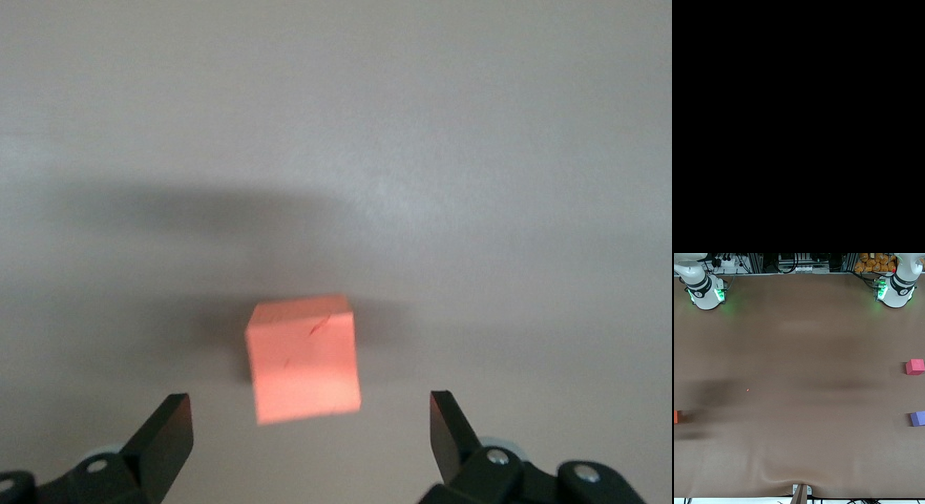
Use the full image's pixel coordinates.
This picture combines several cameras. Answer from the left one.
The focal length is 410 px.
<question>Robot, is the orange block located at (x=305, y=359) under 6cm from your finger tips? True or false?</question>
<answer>false</answer>
